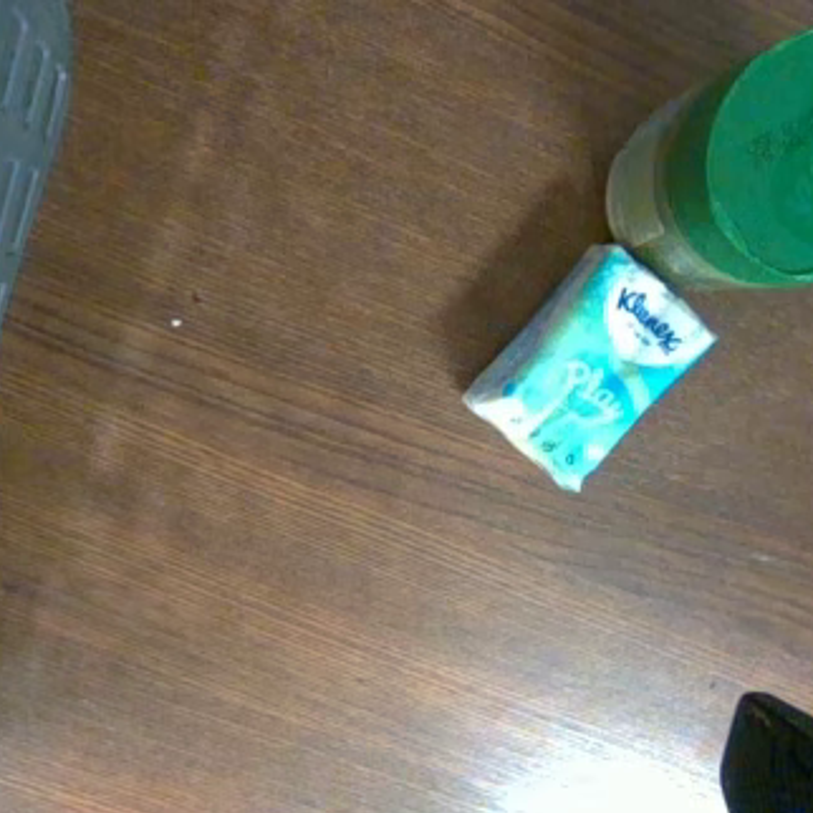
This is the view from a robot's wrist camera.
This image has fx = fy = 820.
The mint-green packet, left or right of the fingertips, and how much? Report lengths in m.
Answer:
Right: 0.097 meters.
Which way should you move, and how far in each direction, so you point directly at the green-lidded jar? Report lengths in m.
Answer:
Right: 0.120 meters, up: 0.043 meters.
